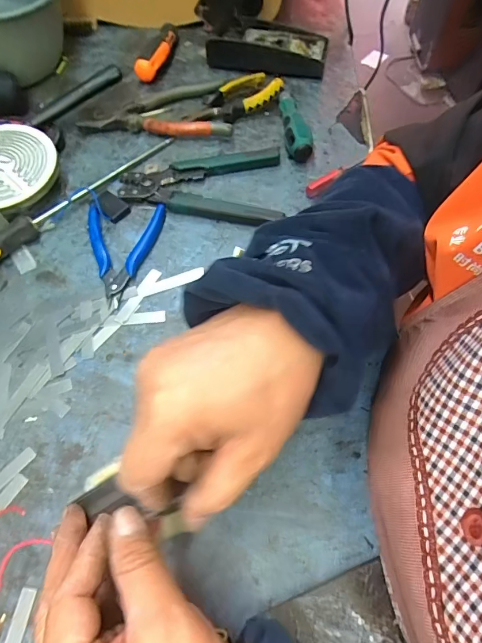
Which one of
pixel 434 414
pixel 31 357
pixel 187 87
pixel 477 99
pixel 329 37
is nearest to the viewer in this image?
pixel 434 414

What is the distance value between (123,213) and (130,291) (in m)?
0.100

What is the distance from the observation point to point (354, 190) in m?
0.299

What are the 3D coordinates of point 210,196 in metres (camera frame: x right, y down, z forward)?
(-0.033, -0.137, 0.451)

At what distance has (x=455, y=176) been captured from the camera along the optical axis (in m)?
0.279

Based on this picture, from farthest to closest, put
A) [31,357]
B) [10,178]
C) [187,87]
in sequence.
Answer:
1. [187,87]
2. [10,178]
3. [31,357]

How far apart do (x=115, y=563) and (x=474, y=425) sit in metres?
0.202

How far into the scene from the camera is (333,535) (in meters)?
0.305

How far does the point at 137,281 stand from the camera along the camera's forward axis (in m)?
0.410

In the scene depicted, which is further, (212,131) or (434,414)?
(212,131)

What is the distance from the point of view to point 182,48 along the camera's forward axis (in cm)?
61.1

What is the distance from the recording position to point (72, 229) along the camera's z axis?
44.1cm

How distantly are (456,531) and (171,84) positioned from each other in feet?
1.950

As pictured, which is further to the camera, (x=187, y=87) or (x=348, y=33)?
(x=348, y=33)

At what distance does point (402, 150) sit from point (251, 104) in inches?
10.16

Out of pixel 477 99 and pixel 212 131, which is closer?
pixel 477 99

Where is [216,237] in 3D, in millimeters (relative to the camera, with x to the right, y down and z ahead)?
(-26, -89, 435)

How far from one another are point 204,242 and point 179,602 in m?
0.319

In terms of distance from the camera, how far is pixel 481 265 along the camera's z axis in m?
0.229

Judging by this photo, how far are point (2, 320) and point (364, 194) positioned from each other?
34.2 cm

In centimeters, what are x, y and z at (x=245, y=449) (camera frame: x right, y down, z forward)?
(0.2, 6.4, 20.5)

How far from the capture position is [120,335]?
38.2cm

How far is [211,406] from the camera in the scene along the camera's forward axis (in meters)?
0.189
